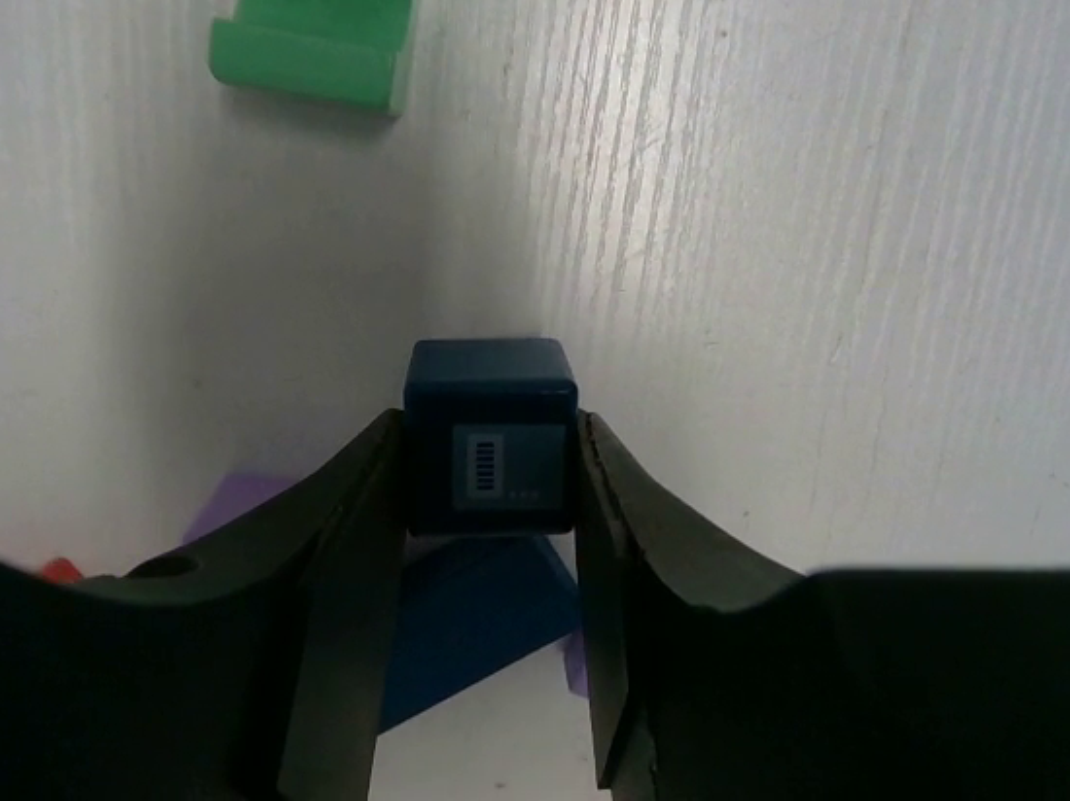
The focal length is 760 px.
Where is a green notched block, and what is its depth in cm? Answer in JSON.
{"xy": [320, 28], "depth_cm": 12.9}
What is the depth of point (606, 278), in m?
0.167
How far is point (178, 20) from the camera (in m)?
0.148
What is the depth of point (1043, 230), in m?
0.171
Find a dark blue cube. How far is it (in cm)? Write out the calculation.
Pixel: (489, 403)
Endpoints: (407, 436), (574, 436)
Span in pixels = 574 - 407 = 167 px
True span ~ 2.9 cm
Depth = focal length * true span / span in pixels = 760 * 2.9 / 167 = 13.2 cm
